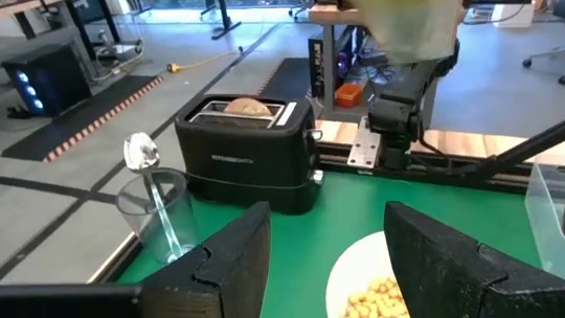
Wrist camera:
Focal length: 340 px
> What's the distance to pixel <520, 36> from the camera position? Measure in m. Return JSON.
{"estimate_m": 3.65}
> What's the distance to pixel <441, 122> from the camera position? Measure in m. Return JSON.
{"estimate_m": 2.40}
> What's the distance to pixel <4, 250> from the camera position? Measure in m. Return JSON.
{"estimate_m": 1.78}
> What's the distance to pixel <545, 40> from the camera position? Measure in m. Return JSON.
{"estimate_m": 3.49}
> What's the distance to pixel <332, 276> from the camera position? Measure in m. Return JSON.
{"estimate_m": 0.36}
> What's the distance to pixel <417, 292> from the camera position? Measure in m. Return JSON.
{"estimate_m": 0.08}
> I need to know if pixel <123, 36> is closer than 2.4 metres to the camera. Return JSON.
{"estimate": false}
